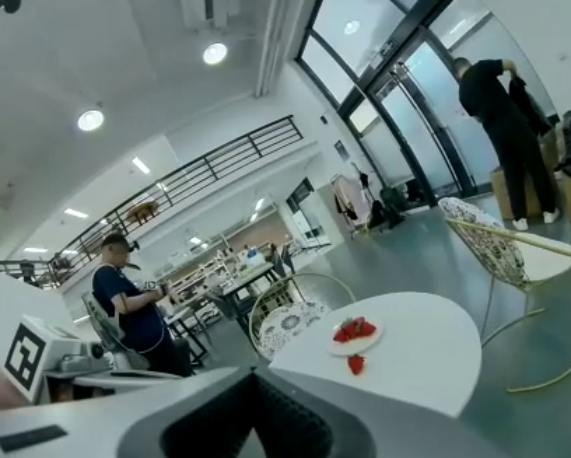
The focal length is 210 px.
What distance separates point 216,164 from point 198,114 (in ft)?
5.174

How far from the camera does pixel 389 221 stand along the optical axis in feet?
13.247

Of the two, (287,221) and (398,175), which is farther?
(287,221)

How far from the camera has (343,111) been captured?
14.752 ft

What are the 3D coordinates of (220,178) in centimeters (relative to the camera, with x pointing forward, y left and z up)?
(483.8, 149.2, 121.0)

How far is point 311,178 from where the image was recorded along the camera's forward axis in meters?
6.286

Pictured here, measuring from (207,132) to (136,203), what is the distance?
8.466ft

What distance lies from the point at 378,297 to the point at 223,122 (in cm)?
585.9

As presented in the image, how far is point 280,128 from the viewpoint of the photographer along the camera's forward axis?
5535 millimetres

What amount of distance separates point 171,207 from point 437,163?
17.535 feet

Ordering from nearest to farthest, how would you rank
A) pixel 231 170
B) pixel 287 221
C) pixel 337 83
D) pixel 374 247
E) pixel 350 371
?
pixel 350 371 < pixel 374 247 < pixel 337 83 < pixel 231 170 < pixel 287 221

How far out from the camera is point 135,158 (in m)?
4.791

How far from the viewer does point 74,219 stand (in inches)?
168.37

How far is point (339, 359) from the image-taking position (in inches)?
16.40

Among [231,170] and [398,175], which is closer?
[398,175]

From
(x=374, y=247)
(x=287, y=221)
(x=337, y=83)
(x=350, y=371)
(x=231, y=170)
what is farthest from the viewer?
(x=287, y=221)

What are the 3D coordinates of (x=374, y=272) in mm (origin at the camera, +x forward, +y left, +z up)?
(2798, -1229, -563)

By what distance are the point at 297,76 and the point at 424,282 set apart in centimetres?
503.7

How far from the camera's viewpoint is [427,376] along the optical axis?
0.858ft

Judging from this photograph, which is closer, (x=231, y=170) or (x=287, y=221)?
(x=231, y=170)

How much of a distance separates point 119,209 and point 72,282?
7.487ft

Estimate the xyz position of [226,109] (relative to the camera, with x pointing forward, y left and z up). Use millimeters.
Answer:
(5356, 1503, 3247)

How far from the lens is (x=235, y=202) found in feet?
17.291
